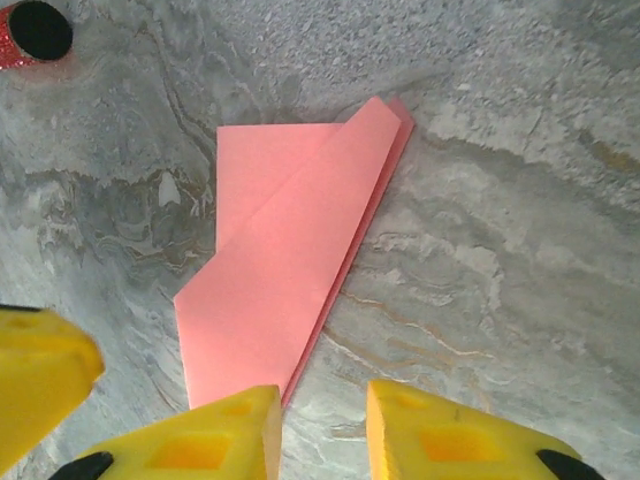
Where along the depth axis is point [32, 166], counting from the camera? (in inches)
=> 15.0 in
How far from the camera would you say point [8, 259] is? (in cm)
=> 45.5 cm
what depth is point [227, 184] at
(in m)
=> 0.194 m
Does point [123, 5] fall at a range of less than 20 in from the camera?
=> yes
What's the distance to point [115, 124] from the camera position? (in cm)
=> 26.8 cm
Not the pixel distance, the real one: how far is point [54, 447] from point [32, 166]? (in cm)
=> 24.3 cm
